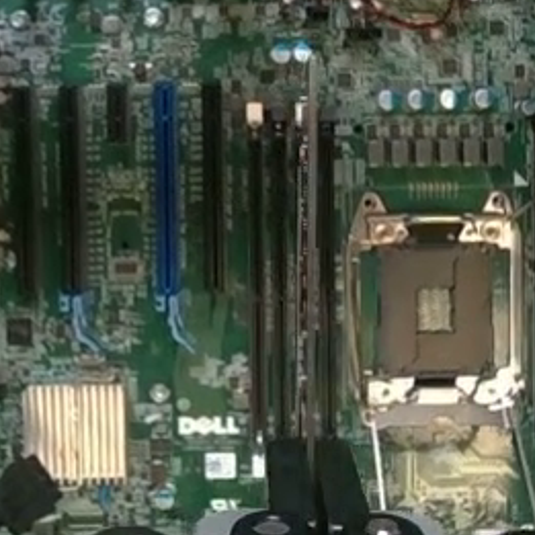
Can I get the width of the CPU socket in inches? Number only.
3.0

